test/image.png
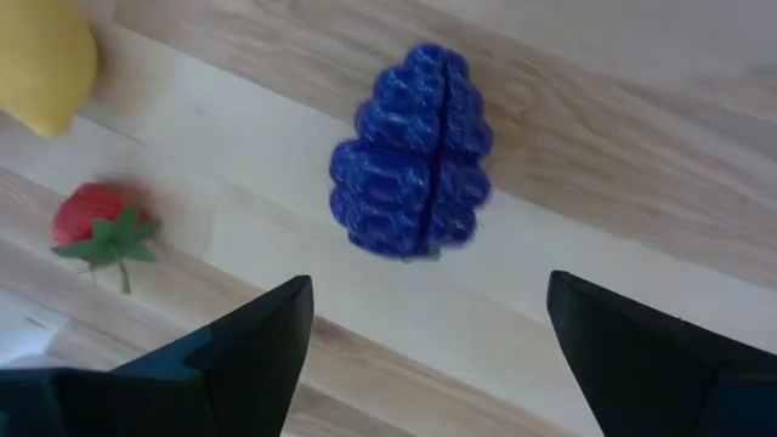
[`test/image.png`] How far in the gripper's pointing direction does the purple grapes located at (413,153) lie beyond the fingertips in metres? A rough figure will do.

around 0.01 m

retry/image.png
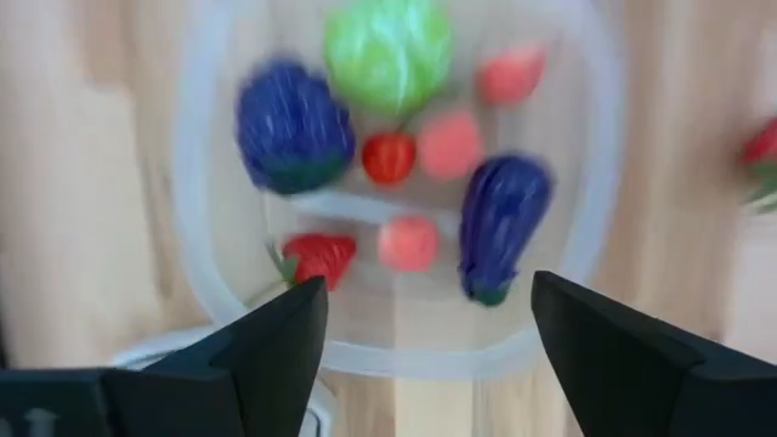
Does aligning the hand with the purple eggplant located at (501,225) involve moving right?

yes

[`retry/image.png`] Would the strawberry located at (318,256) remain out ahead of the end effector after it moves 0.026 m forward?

yes

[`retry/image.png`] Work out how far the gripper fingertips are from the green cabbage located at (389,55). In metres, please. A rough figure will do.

around 0.09 m

